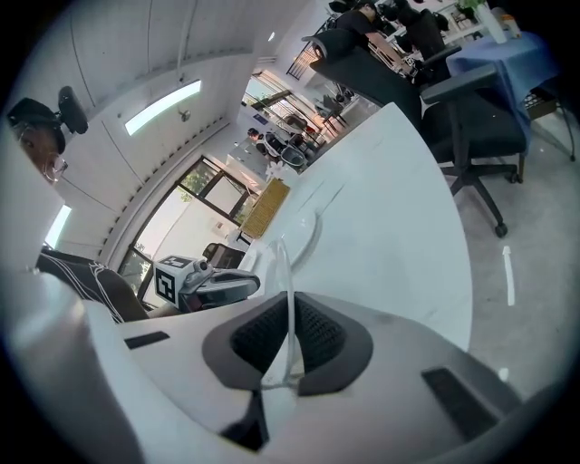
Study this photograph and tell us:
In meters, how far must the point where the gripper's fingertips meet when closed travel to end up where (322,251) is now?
0.10

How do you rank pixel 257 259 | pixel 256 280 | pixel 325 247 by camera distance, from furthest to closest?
pixel 257 259 → pixel 256 280 → pixel 325 247

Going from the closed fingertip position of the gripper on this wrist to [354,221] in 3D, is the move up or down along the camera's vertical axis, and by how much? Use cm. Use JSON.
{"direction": "up", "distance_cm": 6.0}

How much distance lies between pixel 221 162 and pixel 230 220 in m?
1.40

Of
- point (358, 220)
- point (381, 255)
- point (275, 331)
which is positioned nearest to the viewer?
point (275, 331)

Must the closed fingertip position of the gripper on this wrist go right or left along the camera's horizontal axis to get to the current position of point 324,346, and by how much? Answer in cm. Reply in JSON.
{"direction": "right", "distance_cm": 2.8}

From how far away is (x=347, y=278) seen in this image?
132 mm

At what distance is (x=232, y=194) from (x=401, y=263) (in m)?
3.54

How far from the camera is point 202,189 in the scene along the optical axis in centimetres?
280.6

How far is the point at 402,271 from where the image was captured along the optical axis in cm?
9.0

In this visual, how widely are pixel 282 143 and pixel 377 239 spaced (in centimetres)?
278.1

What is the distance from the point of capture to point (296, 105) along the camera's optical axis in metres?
3.92

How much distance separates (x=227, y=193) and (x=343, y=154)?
10.843 feet

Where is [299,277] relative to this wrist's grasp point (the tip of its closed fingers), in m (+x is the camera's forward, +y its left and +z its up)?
(0.091, -0.017, -0.023)

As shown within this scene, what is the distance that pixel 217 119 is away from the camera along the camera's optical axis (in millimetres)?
2776

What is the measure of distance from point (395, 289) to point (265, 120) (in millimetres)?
4863

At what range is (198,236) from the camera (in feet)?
8.51

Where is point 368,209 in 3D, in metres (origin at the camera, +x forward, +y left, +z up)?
(0.161, -0.097, 0.022)

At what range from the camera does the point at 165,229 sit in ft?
7.54

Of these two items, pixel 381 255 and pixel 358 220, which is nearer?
pixel 381 255

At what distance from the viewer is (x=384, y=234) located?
123mm

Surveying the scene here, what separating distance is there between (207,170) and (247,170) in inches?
45.36

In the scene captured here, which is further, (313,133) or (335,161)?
(313,133)

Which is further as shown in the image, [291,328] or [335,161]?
[335,161]

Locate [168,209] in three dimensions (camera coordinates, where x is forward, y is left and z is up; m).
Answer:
(2.374, 2.718, 0.376)

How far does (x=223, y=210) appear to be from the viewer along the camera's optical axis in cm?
296.9

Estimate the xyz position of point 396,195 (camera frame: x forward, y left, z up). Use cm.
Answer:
(13.3, -11.9, 3.6)
